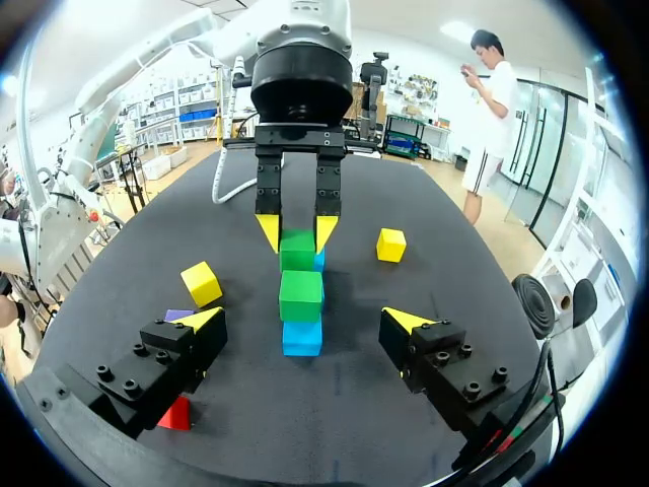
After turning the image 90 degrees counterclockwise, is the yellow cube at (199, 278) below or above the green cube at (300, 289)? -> Below.
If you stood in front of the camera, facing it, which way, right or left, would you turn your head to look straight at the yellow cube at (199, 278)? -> Right.
